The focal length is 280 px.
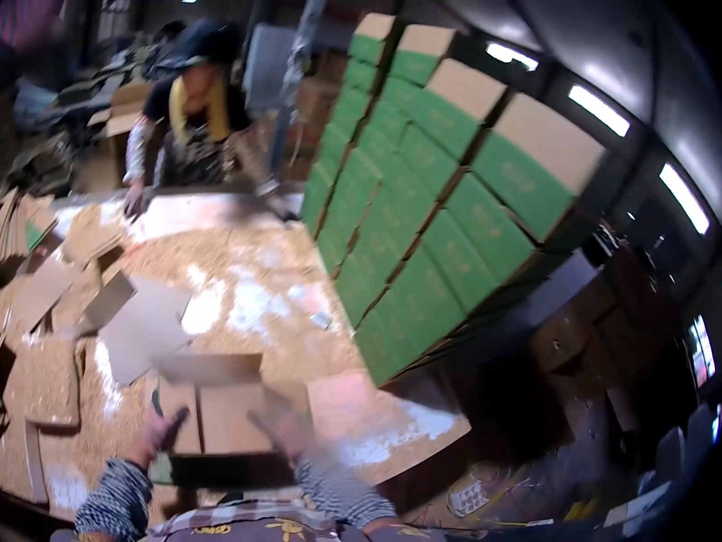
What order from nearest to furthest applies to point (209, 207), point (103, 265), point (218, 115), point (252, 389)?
point (252, 389), point (103, 265), point (218, 115), point (209, 207)

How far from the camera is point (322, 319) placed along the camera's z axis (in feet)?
2.798

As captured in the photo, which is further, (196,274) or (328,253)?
(328,253)

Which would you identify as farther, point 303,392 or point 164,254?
point 164,254

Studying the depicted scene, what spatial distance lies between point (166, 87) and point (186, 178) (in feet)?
1.448

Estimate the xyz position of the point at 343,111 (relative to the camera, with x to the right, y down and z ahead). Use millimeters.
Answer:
(-42, -524, 802)

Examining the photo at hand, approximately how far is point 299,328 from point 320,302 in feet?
0.399

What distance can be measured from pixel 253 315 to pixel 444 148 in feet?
2.215

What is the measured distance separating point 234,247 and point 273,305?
0.872ft

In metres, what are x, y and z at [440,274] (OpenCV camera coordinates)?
(0.155, 0.007, 0.526)

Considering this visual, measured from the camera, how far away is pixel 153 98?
0.652m

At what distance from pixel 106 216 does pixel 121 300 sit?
1.424ft

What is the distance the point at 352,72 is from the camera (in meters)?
0.721

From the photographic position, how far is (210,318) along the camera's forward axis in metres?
0.701

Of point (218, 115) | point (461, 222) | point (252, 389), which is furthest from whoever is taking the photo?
point (218, 115)

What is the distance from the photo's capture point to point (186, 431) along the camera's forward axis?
39.0 cm

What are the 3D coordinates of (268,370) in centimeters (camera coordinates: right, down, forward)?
(-24.1, 26.7, 67.6)

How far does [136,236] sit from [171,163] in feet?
1.253

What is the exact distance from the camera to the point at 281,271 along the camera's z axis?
0.924 m

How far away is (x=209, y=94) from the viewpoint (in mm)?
711

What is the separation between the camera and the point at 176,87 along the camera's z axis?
631 millimetres

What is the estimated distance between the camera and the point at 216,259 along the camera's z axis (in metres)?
0.834
